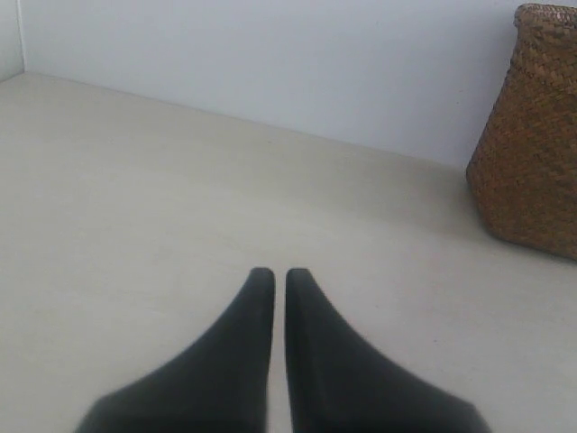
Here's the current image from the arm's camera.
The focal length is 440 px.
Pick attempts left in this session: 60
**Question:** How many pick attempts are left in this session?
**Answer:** There are 60 pick attempts left in this session.

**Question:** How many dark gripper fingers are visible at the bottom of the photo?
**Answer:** There are two dark gripper fingers visible.

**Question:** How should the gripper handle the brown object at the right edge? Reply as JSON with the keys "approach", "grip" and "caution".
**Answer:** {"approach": "move right to bring it fully into view, then come in over its rim", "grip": "pinch the rim with one finger inside and one outside", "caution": "use gentle force so the woven sides are not crushed"}

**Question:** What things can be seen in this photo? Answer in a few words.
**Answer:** A brown woven basket, a pale tabletop, a plain wall and dark gripper fingers.

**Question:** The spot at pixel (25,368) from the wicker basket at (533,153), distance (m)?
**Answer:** 0.490 m

